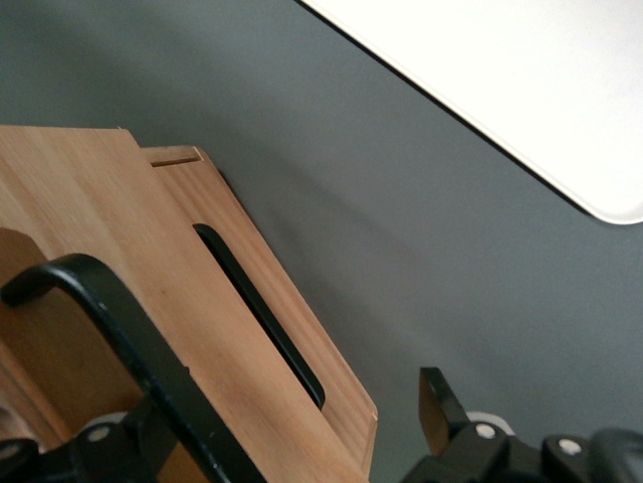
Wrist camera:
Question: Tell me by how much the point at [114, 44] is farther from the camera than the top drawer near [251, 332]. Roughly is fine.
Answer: approx. 0.16 meters

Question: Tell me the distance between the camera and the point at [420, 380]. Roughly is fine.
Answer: approx. 0.14 meters

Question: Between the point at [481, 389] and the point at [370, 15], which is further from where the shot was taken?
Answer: the point at [481, 389]

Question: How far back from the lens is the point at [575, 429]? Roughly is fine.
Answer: approx. 0.37 meters

